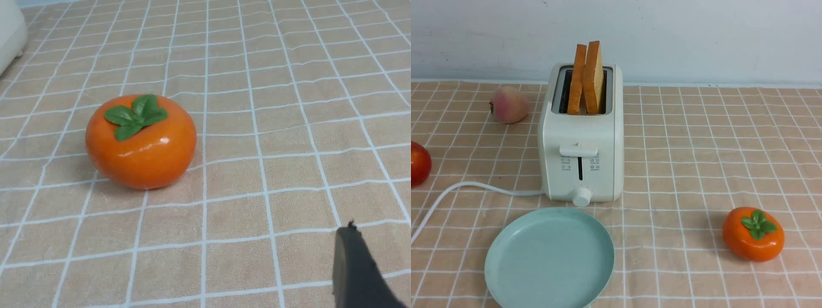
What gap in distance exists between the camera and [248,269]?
0.25 m

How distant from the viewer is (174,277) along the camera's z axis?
0.841 feet

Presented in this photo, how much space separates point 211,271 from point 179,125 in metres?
0.11

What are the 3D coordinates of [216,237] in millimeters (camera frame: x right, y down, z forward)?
(7, 59, 274)

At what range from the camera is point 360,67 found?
0.41 metres

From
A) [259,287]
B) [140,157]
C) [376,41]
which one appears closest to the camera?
[259,287]

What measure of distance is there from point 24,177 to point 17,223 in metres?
0.05

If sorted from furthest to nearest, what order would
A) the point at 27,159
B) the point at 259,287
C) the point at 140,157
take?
the point at 27,159 > the point at 140,157 > the point at 259,287

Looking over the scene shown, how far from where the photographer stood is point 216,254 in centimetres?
26.4

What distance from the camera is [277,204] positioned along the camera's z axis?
0.940 feet

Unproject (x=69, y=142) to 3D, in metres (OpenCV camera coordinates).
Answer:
(-0.132, -0.011, 0.392)

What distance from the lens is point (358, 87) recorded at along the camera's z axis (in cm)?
38.0

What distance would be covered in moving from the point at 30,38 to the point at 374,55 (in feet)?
1.61

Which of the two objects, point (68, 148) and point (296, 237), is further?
point (68, 148)

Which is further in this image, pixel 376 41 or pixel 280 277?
pixel 376 41

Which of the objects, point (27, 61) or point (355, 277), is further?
point (27, 61)

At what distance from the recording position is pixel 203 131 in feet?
1.21

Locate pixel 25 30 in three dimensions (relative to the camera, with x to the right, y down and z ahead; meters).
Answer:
(-0.236, -0.164, 0.541)

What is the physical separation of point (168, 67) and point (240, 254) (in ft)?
0.92

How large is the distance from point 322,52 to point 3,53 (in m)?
0.38

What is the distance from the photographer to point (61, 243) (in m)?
0.30

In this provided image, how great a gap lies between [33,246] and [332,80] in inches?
12.34

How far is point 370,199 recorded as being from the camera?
0.28m
